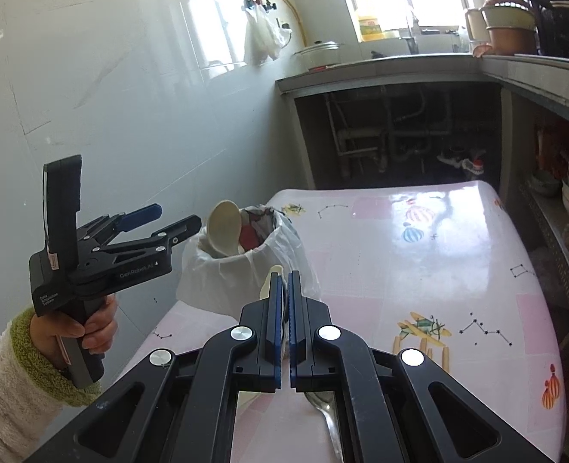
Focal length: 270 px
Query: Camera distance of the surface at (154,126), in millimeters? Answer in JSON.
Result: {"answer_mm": 618}
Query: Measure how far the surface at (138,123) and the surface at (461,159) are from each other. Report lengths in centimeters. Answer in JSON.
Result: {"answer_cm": 128.9}
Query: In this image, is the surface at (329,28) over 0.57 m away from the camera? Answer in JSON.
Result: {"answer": true}
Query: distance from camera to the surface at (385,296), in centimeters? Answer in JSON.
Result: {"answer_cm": 34.5}
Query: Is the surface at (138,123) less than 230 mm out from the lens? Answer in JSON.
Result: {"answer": false}
